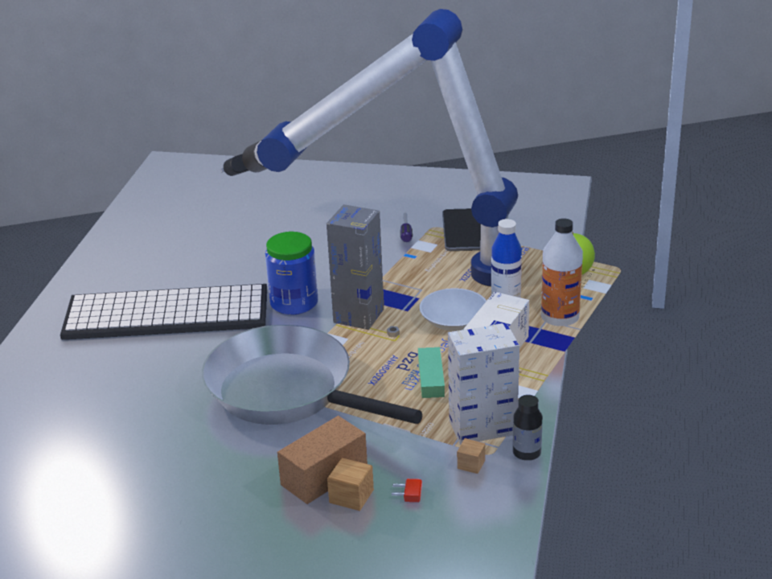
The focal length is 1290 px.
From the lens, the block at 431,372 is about 210 cm away.
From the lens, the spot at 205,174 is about 279 cm away.
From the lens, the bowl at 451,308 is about 229 cm away.
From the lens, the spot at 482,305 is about 227 cm away.
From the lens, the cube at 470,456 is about 191 cm away.
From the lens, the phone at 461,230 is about 252 cm away.
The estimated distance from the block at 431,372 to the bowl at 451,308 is 22 cm.
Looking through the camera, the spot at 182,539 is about 183 cm away.
